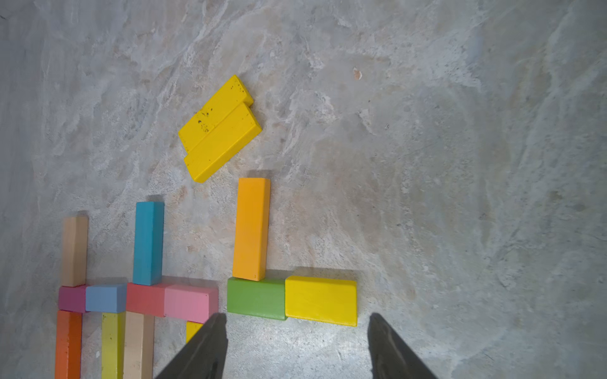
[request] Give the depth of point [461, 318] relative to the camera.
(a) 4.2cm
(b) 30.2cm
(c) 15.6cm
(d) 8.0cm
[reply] c
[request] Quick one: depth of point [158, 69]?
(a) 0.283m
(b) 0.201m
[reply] a
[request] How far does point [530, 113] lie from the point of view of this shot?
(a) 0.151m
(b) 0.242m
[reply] a
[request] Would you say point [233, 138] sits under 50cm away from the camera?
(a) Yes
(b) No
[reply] a
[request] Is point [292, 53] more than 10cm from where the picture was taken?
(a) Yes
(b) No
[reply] a
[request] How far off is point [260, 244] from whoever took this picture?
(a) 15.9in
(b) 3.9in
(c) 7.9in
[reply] c
